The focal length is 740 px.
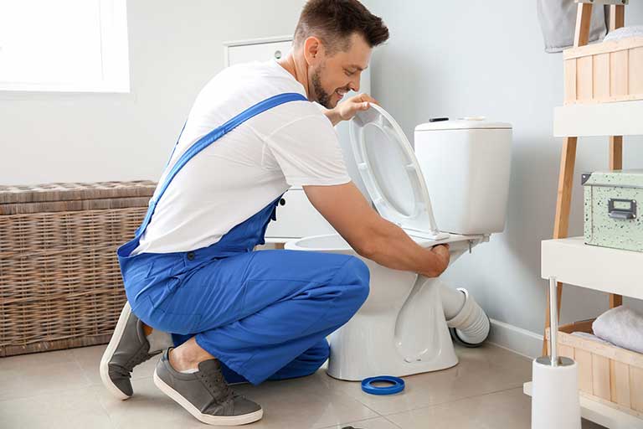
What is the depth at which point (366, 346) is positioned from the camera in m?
2.21

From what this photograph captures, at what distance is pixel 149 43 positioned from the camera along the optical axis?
10.8ft

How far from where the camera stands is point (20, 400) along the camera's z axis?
211cm

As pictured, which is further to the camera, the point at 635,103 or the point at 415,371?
the point at 415,371

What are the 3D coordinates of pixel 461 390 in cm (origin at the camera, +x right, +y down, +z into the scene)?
(40, 50, 211)

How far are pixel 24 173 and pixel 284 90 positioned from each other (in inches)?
65.1

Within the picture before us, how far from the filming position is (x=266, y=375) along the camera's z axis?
196 cm

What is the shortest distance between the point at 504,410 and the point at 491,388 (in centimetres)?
18

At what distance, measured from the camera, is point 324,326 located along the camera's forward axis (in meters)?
1.91

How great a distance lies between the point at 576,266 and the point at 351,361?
0.79m

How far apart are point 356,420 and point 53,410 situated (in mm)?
828

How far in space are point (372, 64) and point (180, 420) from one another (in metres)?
1.90

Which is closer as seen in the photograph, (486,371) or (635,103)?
(635,103)

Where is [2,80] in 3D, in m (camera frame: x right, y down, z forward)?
(-1.35, -0.57, 3.15)

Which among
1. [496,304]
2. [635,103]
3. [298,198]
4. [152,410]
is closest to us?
[635,103]

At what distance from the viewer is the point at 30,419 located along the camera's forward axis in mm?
1952

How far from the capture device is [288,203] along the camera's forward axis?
123 inches

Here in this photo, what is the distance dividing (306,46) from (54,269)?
1.29 meters

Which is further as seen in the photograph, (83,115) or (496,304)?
(83,115)

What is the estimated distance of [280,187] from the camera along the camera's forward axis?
1.94m

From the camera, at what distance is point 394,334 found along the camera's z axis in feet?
7.43

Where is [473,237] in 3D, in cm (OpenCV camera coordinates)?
(47, 7, 228)

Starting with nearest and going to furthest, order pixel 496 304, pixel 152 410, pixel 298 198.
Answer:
pixel 152 410 → pixel 496 304 → pixel 298 198
